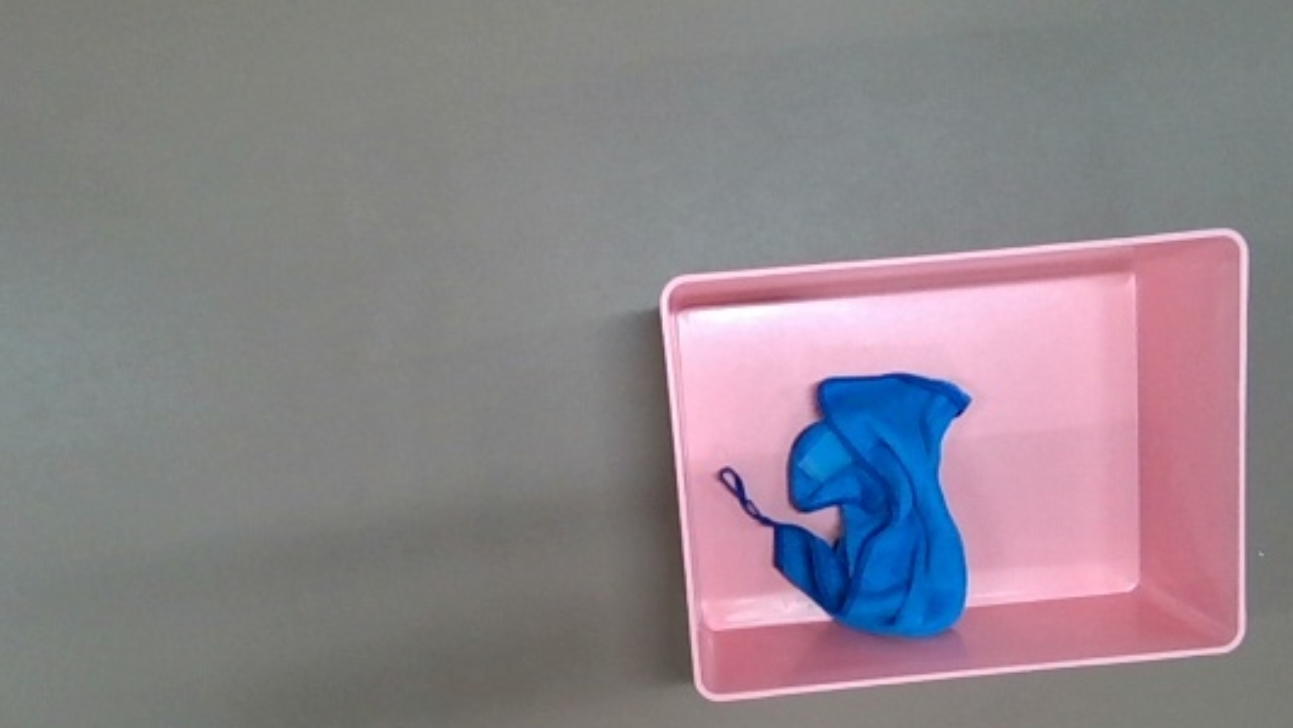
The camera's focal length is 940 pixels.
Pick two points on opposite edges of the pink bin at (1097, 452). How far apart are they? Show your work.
Real size ≈ 33.5 cm
Opposite edges: (680, 490), (1243, 441)
Apparent size = √((1243 − 680)² + (490 − 441)²) = 565 px
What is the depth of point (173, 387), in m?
0.614
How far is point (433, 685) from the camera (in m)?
0.647
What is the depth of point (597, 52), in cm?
58.1
